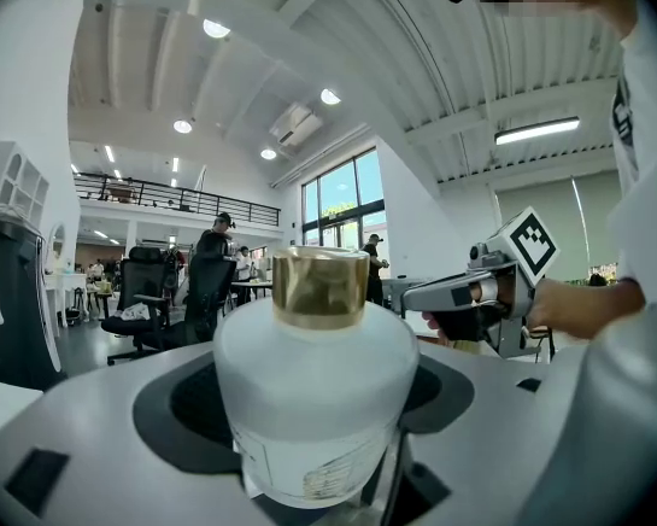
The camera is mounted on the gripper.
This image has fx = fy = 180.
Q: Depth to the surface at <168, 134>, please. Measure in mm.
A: 3396
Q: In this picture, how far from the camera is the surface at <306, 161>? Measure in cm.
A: 499.8
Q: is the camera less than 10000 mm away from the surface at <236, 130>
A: Yes.
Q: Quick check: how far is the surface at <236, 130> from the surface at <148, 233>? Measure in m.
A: 4.106
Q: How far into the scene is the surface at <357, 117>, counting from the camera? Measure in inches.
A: 153.9
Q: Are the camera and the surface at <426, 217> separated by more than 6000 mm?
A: No.
